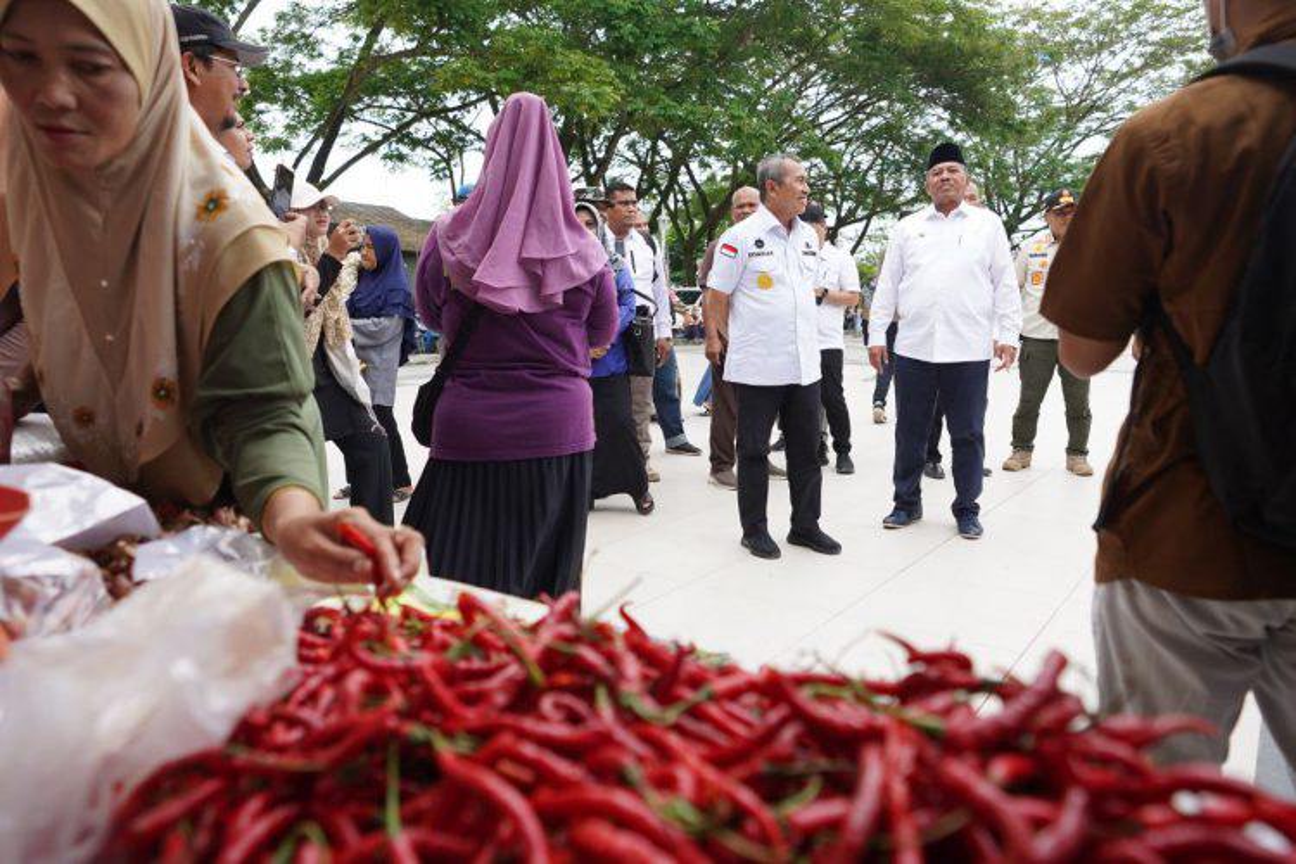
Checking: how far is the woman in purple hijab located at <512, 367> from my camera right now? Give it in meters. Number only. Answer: 3.10
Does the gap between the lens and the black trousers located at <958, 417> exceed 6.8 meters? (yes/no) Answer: no
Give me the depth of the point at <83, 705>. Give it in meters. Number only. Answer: 1.53
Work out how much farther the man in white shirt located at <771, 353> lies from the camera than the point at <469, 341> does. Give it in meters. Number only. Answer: 1.10
